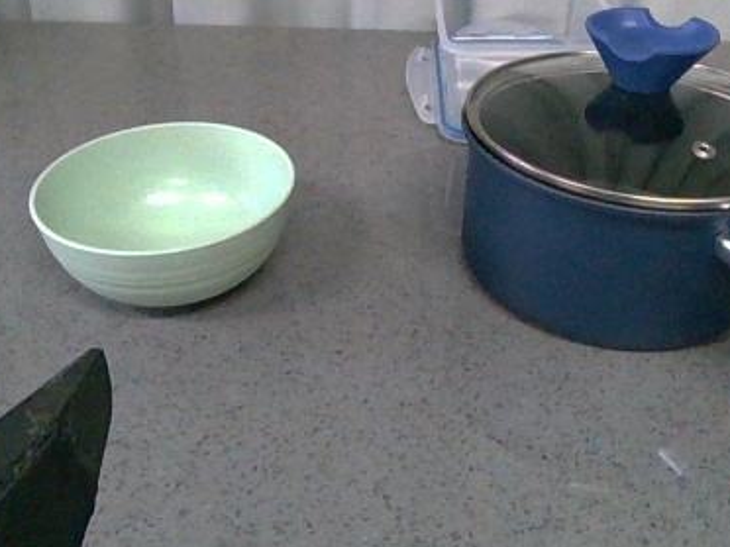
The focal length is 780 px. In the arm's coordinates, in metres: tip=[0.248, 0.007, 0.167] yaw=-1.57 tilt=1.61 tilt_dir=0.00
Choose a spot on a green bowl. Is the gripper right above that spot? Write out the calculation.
Green bowl: pixel (157, 214)
Spot straight below the gripper: below the picture
Offset right in the picture: about -0.127 m
Offset up in the picture: about 0.323 m
Picture right, in the arm's axes = (cos(yaw), sin(yaw)) = (cos(-1.57), sin(-1.57)) = (0.001, -1.000)
Picture up, in the arm's axes = (-sin(yaw), cos(yaw)) = (1.000, 0.001)
Move = offset right * picture right + offset up * picture up = -0.127 * (0.001, -1.000) + 0.323 * (1.000, 0.001) = (0.323, 0.127) m
New position = tip + move = (0.248, 0.007) + (0.323, 0.127) = (0.571, 0.134) m
Length of the move = sqrt(0.323^2 + 0.127^2) = 0.347 m
Lined up (within 0.02 m)? 0.347 >= 0.02, so no
